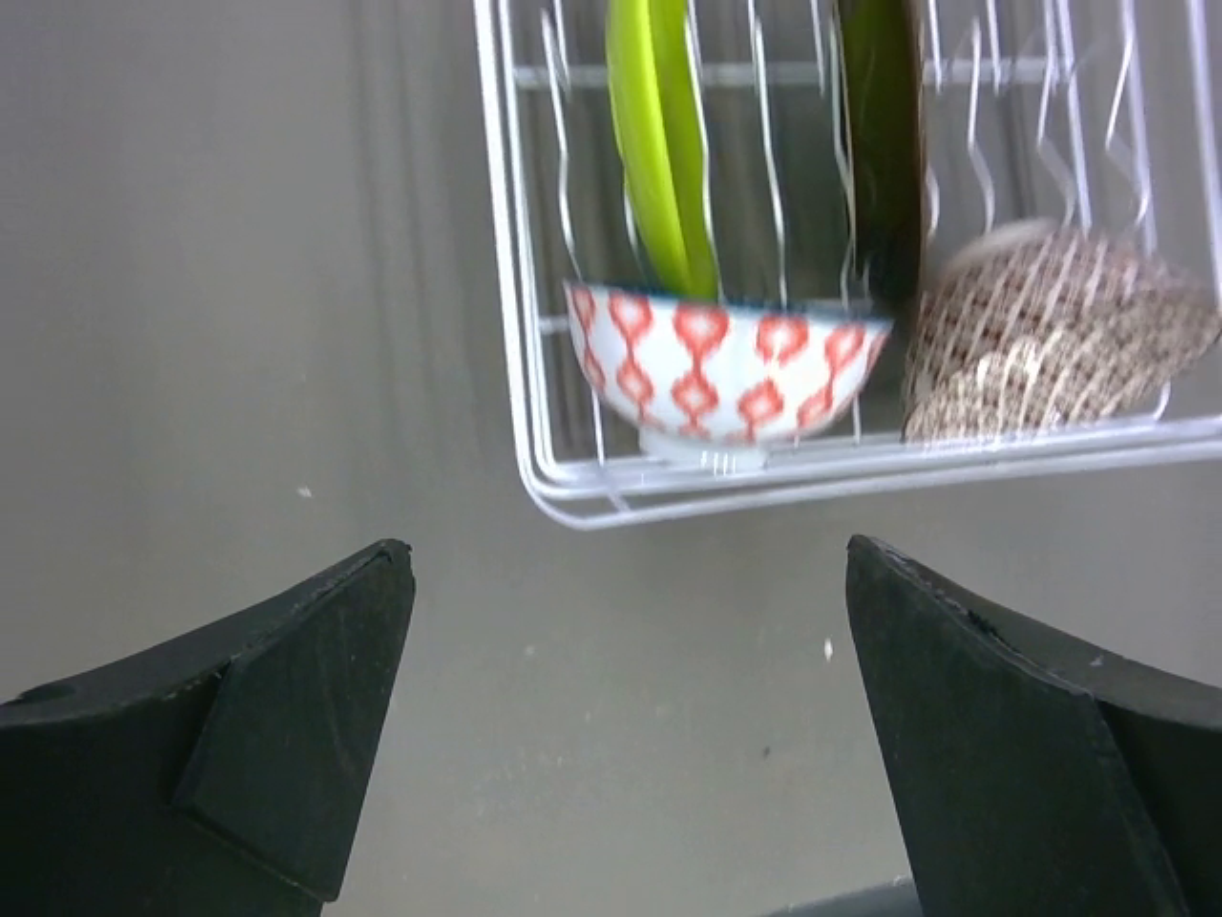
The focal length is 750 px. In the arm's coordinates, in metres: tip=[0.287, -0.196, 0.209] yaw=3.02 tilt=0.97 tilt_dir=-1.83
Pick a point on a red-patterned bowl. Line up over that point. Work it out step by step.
Red-patterned bowl: at (718, 383)
Where the gripper would land: (546, 537)
Error right in the picture ≈ 0.042 m
Error up in the picture ≈ 0.049 m
Picture right, in the arm's axes = (cos(yaw), sin(yaw)) = (cos(3.02), sin(3.02)) = (-0.993, 0.121)
Picture up, in the arm's axes = (-sin(yaw), cos(yaw)) = (-0.121, -0.993)
Move = error right · picture right + error up · picture up = 0.042 · (-0.993, 0.121) + 0.049 · (-0.121, -0.993) = (-0.048, -0.044) m
New position = tip + move = (0.287, -0.196) + (-0.048, -0.044) = (0.239, -0.240) m
Distance to move = √((-0.048)² + (-0.044)²) = 0.065 m
Lined up to begin with (within 0.02 m)? 0.065 ≥ 0.02, so no
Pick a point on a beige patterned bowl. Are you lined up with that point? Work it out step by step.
Beige patterned bowl: at (1051, 325)
Where the gripper would land: (546, 537)
Error right in the picture ≈ 0.168 m
Error up in the picture ≈ 0.075 m
Picture right, in the arm's axes = (cos(yaw), sin(yaw)) = (cos(3.02), sin(3.02)) = (-0.993, 0.121)
Picture up, in the arm's axes = (-sin(yaw), cos(yaw)) = (-0.121, -0.993)
Move = error right · picture right + error up · picture up = 0.168 · (-0.993, 0.121) + 0.075 · (-0.121, -0.993) = (-0.176, -0.054) m
New position = tip + move = (0.287, -0.196) + (-0.176, -0.054) = (0.111, -0.250) m
Distance to move = √((-0.176)² + (-0.054)²) = 0.184 m
Lined up (within 0.02 m)? 0.184 ≥ 0.02, so no
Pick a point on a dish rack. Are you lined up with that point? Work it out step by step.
Dish rack: at (1037, 113)
Where the gripper would land: (546, 537)
Error right in the picture ≈ 0.253 m
Error up in the picture ≈ 0.217 m
Picture right, in the arm's axes = (cos(yaw), sin(yaw)) = (cos(3.02), sin(3.02)) = (-0.993, 0.121)
Picture up, in the arm's axes = (-sin(yaw), cos(yaw)) = (-0.121, -0.993)
Move = error right · picture right + error up · picture up = 0.253 · (-0.993, 0.121) + 0.217 · (-0.121, -0.993) = (-0.277, -0.185) m
New position = tip + move = (0.287, -0.196) + (-0.277, -0.185) = (0.010, -0.381) m
Distance to move = √((-0.277)² + (-0.185)²) = 0.333 m
Lined up (within 0.02 m)? 0.333 ≥ 0.02, so no
